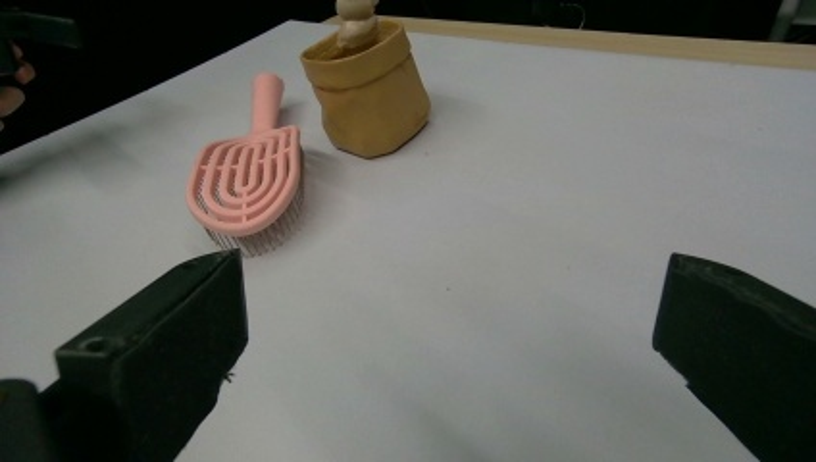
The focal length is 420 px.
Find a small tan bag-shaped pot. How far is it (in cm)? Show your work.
Pixel: (366, 81)
Edges: (355, 50), (390, 152)
Apparent size = √((390 − 355)² + (152 − 50)²) = 108 px
Actual size ≈ 7.6 cm
Depth = focal length × actual size / apparent size = 420 × 7.6 / 108 = 29.6 cm
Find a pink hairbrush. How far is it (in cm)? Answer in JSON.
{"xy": [245, 185], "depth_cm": 26.6}
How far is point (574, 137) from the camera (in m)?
0.285
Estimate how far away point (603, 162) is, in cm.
26.0
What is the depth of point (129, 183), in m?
0.367
